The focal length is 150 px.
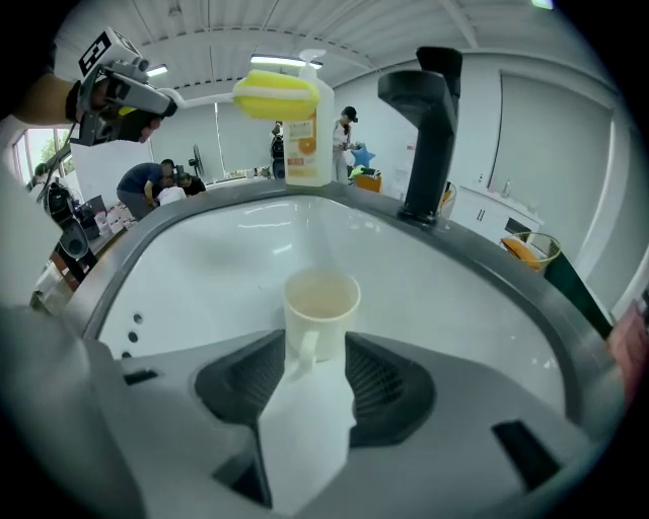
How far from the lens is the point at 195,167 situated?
2.64 meters

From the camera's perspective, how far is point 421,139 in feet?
0.42

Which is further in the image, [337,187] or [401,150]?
[401,150]

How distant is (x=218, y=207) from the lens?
9.68 inches

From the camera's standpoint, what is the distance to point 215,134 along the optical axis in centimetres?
258.4

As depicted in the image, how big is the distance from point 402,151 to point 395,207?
2.90m

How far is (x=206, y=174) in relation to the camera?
3.02 m

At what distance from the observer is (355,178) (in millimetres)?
2580

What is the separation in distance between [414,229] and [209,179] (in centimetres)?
456.4

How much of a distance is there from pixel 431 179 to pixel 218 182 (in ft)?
14.92

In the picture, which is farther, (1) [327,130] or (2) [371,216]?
(1) [327,130]

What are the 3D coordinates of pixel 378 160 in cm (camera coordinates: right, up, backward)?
(121.7, 192.4, -255.3)

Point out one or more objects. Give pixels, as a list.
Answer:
- cup (320,303)

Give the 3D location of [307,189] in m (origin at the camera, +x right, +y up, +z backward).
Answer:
(-0.017, 0.142, -0.292)

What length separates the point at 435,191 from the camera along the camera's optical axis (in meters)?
0.14

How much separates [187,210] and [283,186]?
0.21 metres

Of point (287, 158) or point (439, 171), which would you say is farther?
point (287, 158)

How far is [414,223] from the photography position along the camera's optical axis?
157mm
